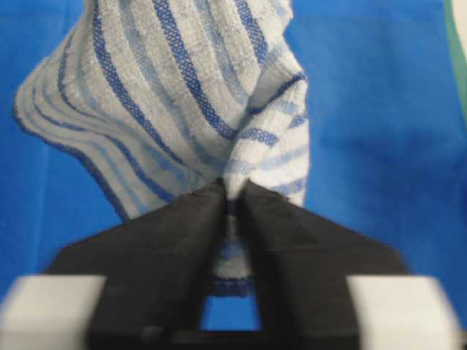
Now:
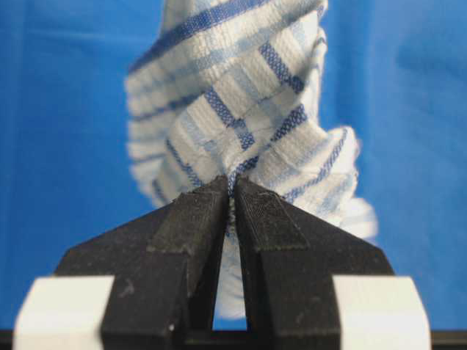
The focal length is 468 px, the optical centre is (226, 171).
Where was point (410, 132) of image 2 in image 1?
[333, 202]
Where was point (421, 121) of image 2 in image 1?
[340, 194]
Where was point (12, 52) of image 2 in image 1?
[39, 160]
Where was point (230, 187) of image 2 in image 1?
moved
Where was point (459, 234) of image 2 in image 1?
hidden
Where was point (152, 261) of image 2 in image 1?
on the gripper
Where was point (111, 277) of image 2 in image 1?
on the gripper
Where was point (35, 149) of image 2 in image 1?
[55, 229]
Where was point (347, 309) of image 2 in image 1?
on the gripper
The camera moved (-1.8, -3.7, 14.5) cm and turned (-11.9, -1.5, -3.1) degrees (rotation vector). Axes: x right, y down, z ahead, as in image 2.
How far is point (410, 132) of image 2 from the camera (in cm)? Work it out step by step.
Match in image 1: (333, 202)
Lens distortion: small
Without the rotation = (333, 202) rotated by (11.9, 1.5, 3.1) degrees = (348, 110)
Disparity in x = 348 - 410 = -62 px
Pixels from centre = 348 - 226 = 122 px
Depth = (focal length * move right - pixels from centre * move ahead) / disparity = (468 * (-1.8) - 122 * 14.5) / (-62) = (-842.4 - 1769) / (-62) = -2611.4 / (-62) = 42.1 cm
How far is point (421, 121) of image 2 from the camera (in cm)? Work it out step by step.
Match in image 1: (340, 194)
Lens distortion: small
Without the rotation = (340, 194) rotated by (11.9, 1.5, 3.1) degrees = (356, 103)
Disparity in x = 356 - 421 = -65 px
Pixels from centre = 356 - 226 = 130 px
Depth = (focal length * move right - pixels from centre * move ahead) / disparity = (468 * (-1.8) - 130 * 14.5) / (-65) = (-842.4 - 1885) / (-65) = -2727.4 / (-65) = 42.0 cm
